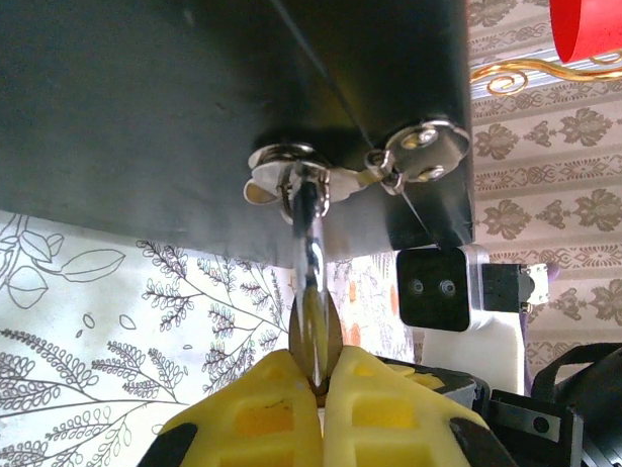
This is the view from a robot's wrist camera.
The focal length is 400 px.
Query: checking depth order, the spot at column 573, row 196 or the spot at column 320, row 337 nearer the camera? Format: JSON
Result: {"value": "spot at column 320, row 337"}
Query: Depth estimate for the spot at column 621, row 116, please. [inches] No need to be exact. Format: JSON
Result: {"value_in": 24}
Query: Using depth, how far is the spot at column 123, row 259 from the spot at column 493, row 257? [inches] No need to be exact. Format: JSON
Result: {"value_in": 25}
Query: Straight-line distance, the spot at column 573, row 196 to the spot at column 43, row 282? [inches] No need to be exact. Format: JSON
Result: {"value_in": 28}
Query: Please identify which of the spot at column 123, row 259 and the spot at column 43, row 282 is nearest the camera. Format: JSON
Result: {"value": "spot at column 43, row 282"}
